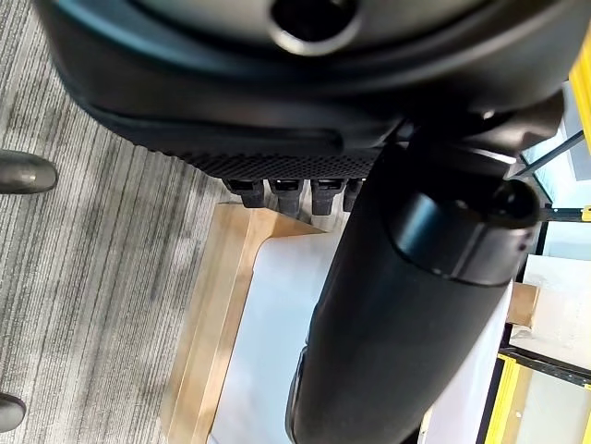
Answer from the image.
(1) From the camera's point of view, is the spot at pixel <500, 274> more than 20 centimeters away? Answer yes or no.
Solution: No.
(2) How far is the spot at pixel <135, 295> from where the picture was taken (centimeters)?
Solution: 55.2
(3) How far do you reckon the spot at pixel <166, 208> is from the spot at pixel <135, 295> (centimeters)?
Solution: 17.9
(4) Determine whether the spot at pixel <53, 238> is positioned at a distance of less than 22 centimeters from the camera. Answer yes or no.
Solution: No.
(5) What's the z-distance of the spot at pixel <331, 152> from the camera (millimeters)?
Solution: 69
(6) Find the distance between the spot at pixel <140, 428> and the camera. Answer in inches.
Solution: 23.2
